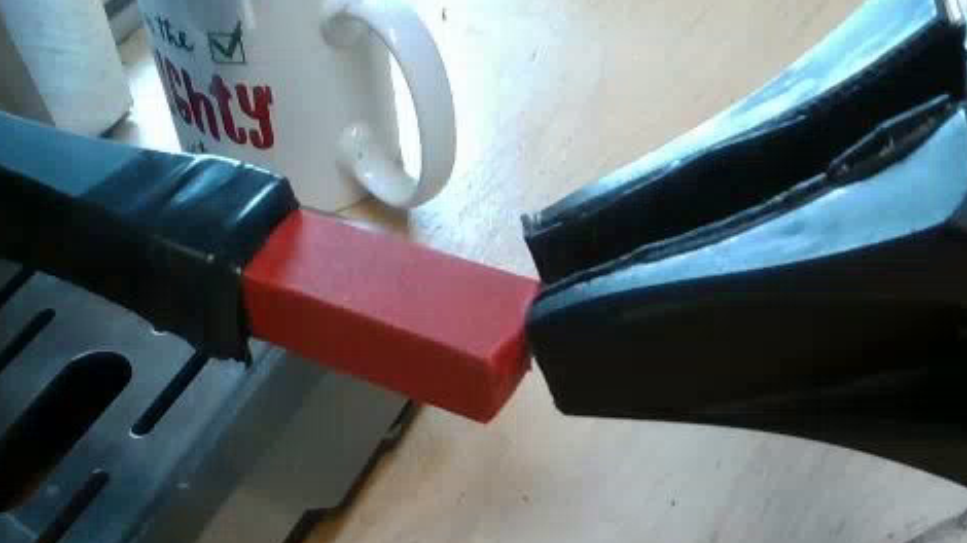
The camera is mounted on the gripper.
Prompt: How far should the jaws open to grab the red block?
Response: 2.3 cm

Prompt: What size is the red block along its longest edge?
Response: 4.9 cm

Prompt: Work out how far the red block is from the camera's viewpoint.
Response: 19.8 cm

Prompt: Work out which of the white mug and the drip tray is closer to the camera.
Response: The drip tray

